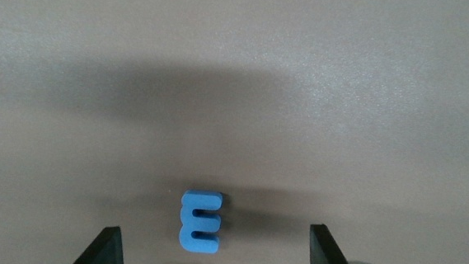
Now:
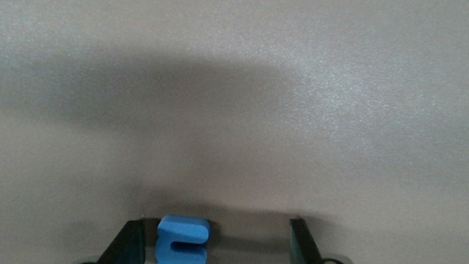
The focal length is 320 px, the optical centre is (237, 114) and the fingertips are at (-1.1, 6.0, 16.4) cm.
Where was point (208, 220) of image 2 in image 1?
[221, 193]
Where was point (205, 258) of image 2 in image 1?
[220, 222]
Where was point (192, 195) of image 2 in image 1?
[208, 174]
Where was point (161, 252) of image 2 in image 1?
[185, 217]
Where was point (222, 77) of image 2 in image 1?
[227, 80]
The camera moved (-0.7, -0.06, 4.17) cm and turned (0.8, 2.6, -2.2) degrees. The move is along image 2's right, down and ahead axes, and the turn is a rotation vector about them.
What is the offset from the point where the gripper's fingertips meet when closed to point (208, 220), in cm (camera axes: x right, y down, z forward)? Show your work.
Same point in image 1: (221, 193)
Lens distortion: small
Corrected for the turn = (221, 193) rotated by (-0.8, -2.6, 2.2) degrees = (203, 197)
Disparity in y = 197 - 220 = -23 px
Pixels from centre = 197 - 114 = 83 px
Depth = (focal length · move down - pixels from centre · move ahead) / disparity = (320 · (-0.06) - 83 · 4.17) / (-23) = (-19.2 - 346.11) / (-23) = -365.31 / (-23) = 15.9 cm
Right of the camera = (x - centre x) · depth / focal length = (208 - 237) · 15.9 / 320 = -1.4 cm
Down from the camera = (y - centre y) · depth / focal length = (220 - 114) · 15.9 / 320 = 5.3 cm
From the fingertips = (right, down, depth) - fingertips = (-1.4, 5.3, 15.9) - (-1.1, 6.0, 16.4) = (-0.3, -0.7, -0.5) cm
Between the fingers? yes
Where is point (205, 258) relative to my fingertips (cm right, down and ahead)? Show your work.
Same point in image 1: (220, 222)
Lens distortion: small
Corrected for the turn = (220, 222) rotated by (-0.8, -2.6, 2.2) degrees = (201, 226)
Disparity in y = 226 - 258 = -32 px
Pixels from centre = 226 - 114 = 112 px
Depth = (focal length · move down - pixels from centre · move ahead) / disparity = (320 · (-0.06) - 112 · 4.17) / (-32) = (-19.2 - 467.04) / (-32) = -486.24 / (-32) = 15.2 cm
Right of the camera = (x - centre x) · depth / focal length = (205 - 237) · 15.2 / 320 = -1.5 cm
Down from the camera = (y - centre y) · depth / focal length = (258 - 114) · 15.2 / 320 = 6.8 cm
From the fingertips = (right, down, depth) - fingertips = (-1.5, 6.8, 15.2) - (-1.1, 6.0, 16.4) = (-0.4, 0.8, -1.2) cm
Between the fingers? yes
